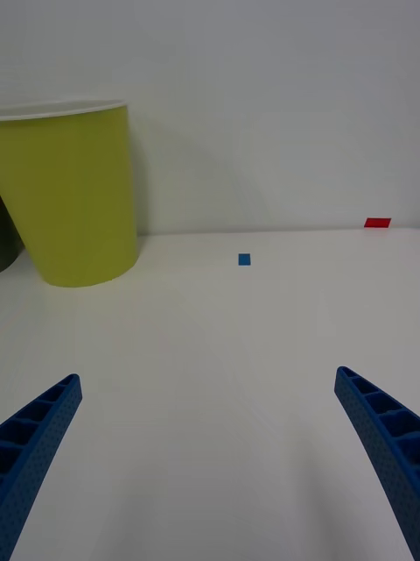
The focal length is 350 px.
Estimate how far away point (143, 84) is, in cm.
51.1
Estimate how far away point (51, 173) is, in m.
0.39
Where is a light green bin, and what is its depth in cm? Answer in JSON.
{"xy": [74, 192], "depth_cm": 41.6}
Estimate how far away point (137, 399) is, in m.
0.33
